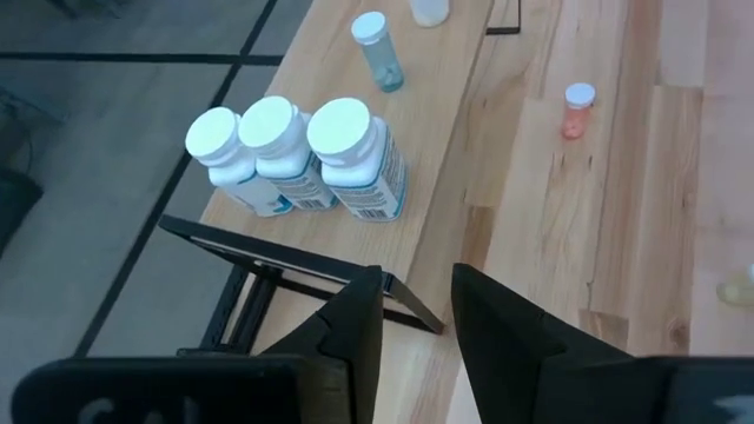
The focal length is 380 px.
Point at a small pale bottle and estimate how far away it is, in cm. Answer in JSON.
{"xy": [580, 93], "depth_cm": 36.9}
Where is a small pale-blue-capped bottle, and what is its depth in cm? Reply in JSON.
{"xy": [370, 33], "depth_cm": 27.6}
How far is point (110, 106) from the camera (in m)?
2.065
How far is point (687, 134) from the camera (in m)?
0.383
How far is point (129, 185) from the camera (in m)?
1.766
